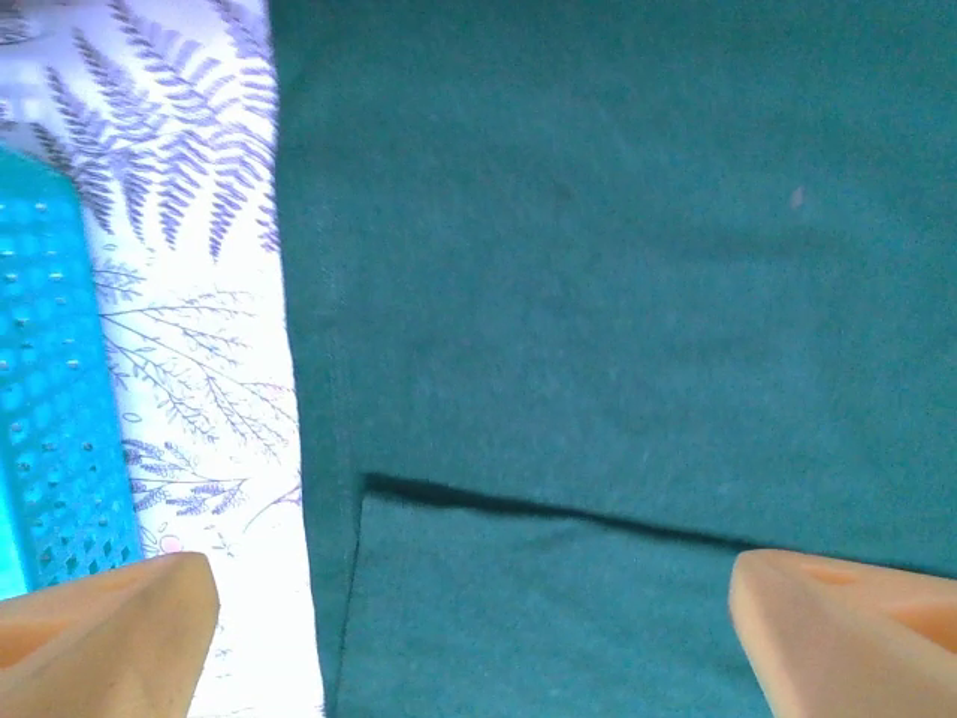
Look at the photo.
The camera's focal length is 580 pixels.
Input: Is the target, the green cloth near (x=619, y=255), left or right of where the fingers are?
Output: Right
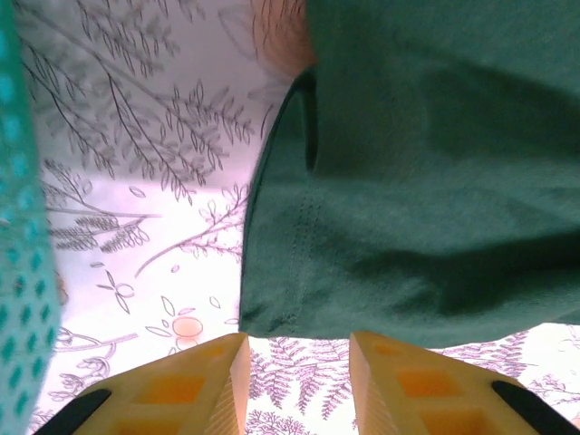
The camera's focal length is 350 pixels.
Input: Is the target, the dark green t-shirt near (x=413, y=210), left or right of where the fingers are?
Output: Right
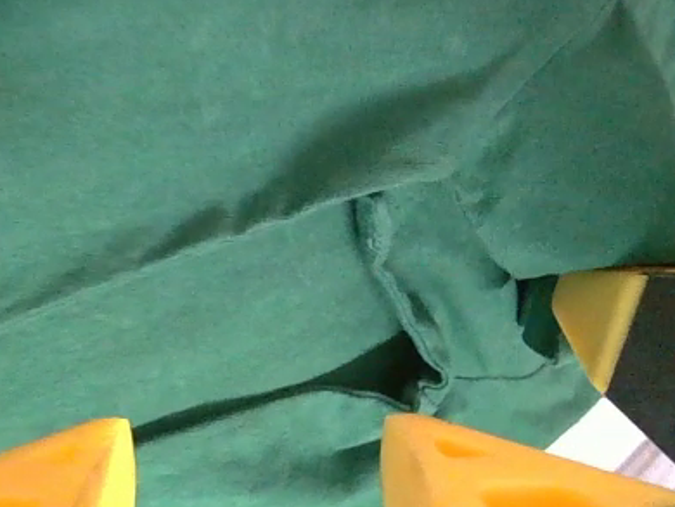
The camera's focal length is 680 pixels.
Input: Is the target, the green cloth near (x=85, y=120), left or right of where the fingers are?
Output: Left
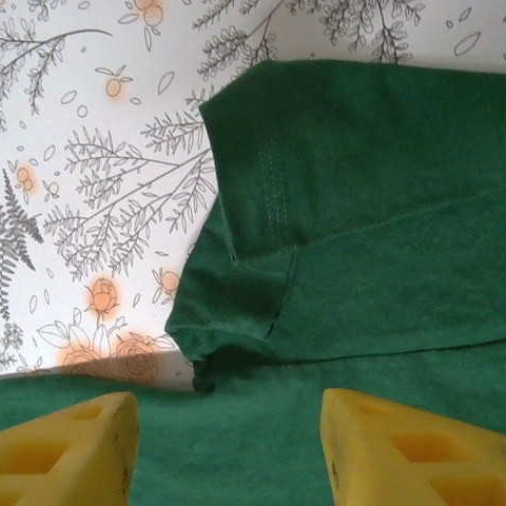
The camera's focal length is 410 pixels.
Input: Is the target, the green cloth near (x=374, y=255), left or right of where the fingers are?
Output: Right
